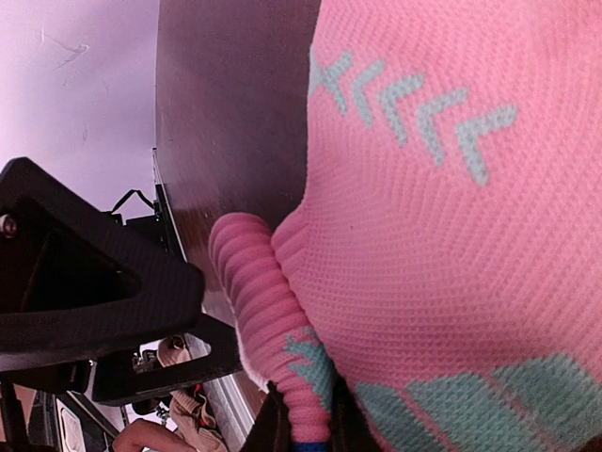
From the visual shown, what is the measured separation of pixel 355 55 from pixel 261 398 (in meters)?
0.208

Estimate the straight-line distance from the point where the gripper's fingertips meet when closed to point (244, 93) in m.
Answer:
0.120

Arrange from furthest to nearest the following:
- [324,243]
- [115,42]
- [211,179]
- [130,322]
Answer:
[115,42] → [211,179] → [324,243] → [130,322]

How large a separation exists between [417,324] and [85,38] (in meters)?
0.620

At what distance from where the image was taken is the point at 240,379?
0.239m

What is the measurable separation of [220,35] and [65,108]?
0.502 meters

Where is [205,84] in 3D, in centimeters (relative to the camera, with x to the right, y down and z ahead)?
(-6.3, -8.7, 18.0)

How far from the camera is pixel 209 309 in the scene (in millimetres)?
287

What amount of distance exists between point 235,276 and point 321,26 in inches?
2.93

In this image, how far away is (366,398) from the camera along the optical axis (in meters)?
0.069

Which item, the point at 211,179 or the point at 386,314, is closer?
the point at 386,314

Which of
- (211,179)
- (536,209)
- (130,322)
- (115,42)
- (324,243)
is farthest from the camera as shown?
(115,42)

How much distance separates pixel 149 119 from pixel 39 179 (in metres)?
0.565

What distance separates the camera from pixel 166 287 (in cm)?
6.8

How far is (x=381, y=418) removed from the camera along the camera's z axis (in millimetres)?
66

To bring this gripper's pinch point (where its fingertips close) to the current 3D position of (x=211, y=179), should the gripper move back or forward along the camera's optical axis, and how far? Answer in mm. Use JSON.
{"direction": "forward", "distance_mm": 106}

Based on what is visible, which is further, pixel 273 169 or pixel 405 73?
pixel 273 169

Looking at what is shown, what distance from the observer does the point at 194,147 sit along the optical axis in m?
0.231

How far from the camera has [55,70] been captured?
39.0cm

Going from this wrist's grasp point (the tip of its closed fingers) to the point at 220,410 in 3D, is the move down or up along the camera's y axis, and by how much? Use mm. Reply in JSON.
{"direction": "down", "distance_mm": 209}

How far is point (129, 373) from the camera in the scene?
0.114 meters

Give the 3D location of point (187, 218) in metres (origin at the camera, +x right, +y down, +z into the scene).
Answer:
(-0.117, -0.005, 0.302)

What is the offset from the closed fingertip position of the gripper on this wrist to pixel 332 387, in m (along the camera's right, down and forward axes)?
(0.005, -0.013, -0.018)

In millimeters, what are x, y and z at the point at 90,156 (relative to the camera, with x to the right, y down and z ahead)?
(-424, -132, 522)

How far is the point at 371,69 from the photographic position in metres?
0.063

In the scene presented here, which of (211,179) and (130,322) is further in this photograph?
(211,179)

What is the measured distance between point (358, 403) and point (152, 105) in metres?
0.622
